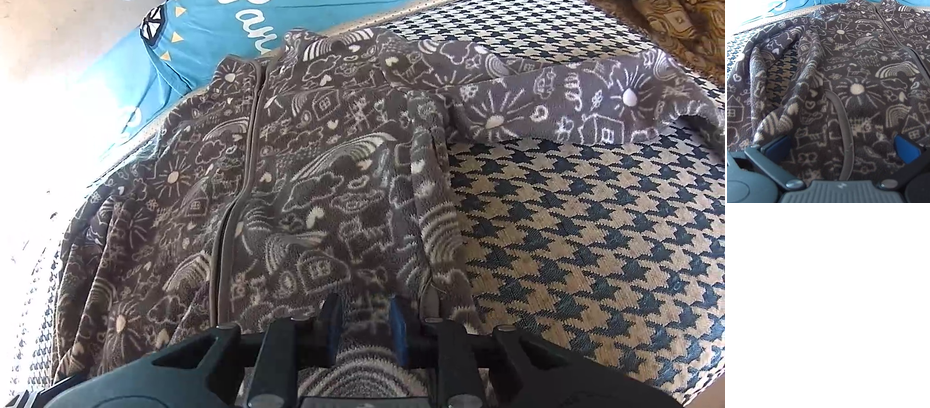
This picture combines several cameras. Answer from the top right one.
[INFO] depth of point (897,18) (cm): 34.3
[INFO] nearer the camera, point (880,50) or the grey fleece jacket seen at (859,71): grey fleece jacket seen at (859,71)
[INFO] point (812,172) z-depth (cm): 13.0
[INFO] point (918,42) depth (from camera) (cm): 27.5
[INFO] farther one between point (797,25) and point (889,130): point (797,25)
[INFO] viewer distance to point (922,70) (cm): 20.1
